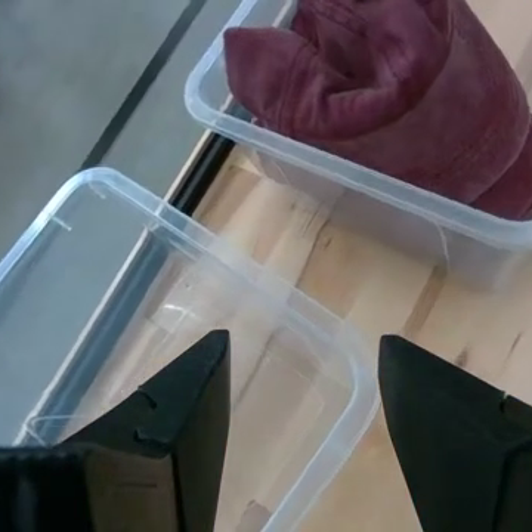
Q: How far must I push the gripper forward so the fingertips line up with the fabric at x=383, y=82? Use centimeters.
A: 22.1
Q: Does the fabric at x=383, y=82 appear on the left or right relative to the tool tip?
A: right
